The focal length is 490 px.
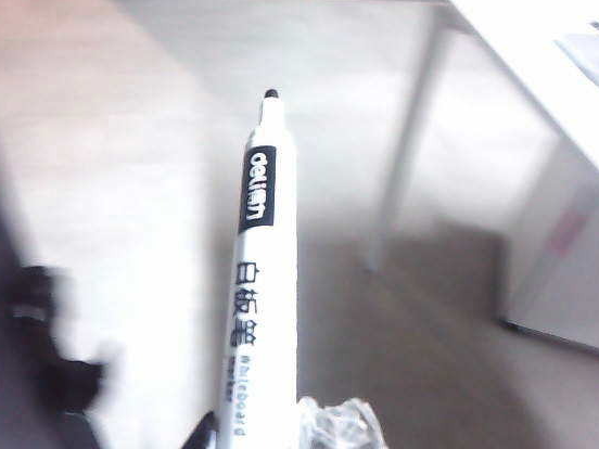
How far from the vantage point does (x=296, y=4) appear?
9.059 feet

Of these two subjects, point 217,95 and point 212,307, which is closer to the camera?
point 212,307

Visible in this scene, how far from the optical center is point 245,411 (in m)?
0.087

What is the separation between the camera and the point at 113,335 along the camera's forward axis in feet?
3.949

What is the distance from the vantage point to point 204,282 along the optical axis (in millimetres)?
1335

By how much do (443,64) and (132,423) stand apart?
2072 millimetres

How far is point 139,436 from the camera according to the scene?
1.037m

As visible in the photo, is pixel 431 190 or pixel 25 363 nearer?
pixel 25 363

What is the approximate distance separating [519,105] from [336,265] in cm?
128.9

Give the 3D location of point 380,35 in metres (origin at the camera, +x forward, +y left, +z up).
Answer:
(2.561, -0.417, 0.976)

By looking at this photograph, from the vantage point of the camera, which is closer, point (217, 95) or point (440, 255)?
point (440, 255)

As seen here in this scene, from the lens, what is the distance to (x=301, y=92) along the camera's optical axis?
2081 millimetres

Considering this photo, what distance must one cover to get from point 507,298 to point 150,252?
0.985m

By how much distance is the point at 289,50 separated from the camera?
2.358 m

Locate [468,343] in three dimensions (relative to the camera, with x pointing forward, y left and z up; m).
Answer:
(1.251, -0.430, -0.303)

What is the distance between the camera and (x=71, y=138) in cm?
174.3

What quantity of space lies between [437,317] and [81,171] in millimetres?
1194

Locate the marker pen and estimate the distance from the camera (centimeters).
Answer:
(258, 297), 10.0 centimeters
